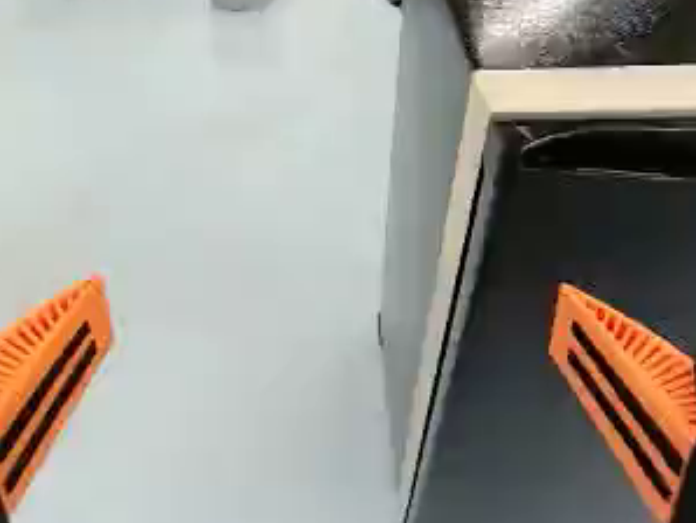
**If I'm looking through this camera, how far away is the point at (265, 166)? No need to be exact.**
144 cm.

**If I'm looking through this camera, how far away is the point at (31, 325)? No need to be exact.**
15 cm.

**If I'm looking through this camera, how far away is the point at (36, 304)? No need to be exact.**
115 cm.

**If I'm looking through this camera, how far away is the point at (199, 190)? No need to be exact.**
137 cm.

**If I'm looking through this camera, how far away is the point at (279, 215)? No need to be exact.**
132 cm.

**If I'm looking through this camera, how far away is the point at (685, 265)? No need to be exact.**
39 cm.

